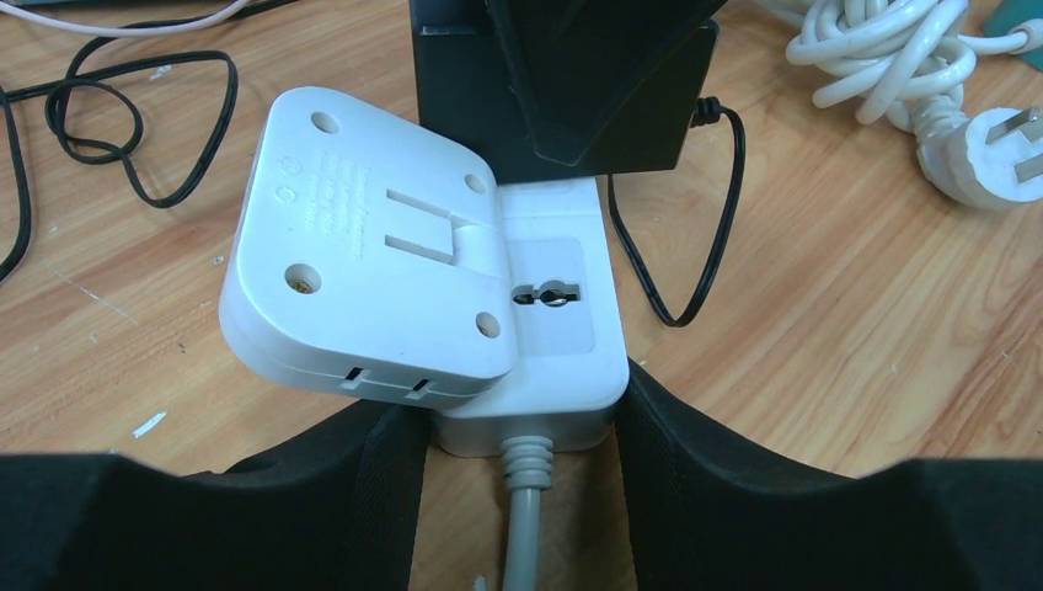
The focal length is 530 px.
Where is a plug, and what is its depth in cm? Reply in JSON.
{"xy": [979, 153], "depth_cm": 17.9}
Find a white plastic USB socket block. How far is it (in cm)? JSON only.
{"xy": [418, 294], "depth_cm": 10.1}
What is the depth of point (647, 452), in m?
0.11
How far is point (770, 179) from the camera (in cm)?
20.2
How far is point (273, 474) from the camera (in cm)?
6.9
